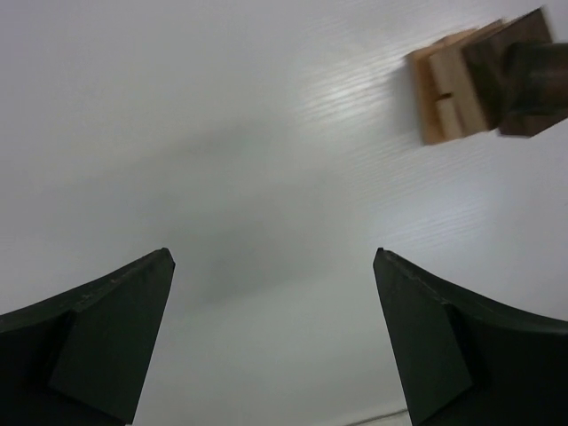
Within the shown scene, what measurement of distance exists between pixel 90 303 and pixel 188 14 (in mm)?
255

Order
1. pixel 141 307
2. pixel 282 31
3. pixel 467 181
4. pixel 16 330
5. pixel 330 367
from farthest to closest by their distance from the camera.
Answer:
pixel 330 367, pixel 467 181, pixel 282 31, pixel 141 307, pixel 16 330

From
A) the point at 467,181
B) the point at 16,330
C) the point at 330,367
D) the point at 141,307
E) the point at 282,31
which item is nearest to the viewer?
the point at 16,330

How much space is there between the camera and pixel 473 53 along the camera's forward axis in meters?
0.199

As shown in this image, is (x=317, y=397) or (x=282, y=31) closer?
(x=282, y=31)

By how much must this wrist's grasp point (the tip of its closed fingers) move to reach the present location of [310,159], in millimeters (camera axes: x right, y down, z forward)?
(26, -64, 146)

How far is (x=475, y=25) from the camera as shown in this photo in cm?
26.9

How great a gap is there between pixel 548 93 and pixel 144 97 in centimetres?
27.6

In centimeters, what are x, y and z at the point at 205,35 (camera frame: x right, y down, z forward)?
(-6.5, -14.0, 27.2)

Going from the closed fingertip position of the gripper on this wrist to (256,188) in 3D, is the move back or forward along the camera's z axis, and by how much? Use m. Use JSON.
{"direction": "forward", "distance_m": 0.153}

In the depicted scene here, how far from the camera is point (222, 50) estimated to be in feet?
0.899

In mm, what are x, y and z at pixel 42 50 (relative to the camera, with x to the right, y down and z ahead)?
(-196, -130, 275)

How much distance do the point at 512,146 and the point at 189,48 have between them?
279mm

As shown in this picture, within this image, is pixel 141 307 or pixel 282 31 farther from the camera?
pixel 282 31

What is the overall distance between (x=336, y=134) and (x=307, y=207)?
0.219ft

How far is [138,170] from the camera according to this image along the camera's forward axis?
0.298 metres

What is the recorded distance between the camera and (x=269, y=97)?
28.3cm

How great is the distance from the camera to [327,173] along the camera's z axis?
0.298m

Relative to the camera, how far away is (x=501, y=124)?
0.670ft

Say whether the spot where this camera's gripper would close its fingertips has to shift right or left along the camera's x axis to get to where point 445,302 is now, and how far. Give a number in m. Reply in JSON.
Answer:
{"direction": "right", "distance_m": 0.046}

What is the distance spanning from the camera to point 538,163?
0.967ft

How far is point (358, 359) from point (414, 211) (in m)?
0.158

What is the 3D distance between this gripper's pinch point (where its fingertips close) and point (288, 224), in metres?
0.161

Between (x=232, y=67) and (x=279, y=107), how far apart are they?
0.049 metres

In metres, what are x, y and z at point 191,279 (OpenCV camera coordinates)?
(-0.090, 0.061, 0.323)

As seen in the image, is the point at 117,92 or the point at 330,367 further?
the point at 330,367

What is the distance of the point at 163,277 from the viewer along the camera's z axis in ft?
0.453
